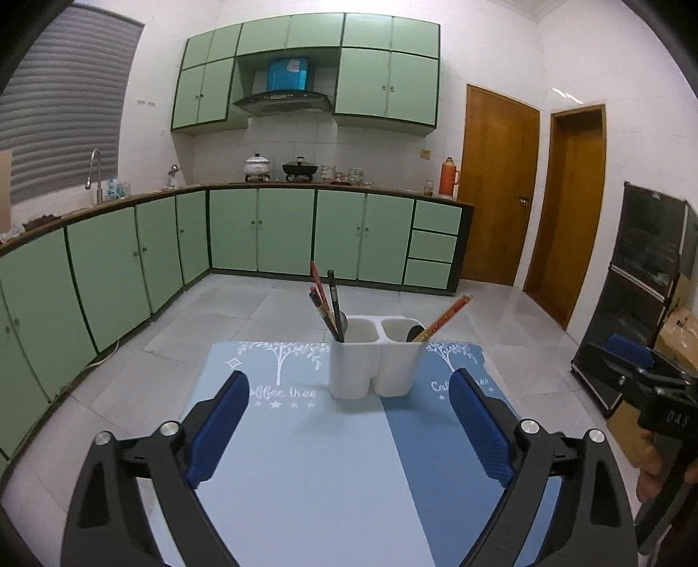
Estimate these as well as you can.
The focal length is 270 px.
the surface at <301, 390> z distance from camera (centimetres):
42.7
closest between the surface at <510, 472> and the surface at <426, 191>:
surface at <510, 472>
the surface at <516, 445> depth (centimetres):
6.5
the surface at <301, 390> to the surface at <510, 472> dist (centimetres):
41.0
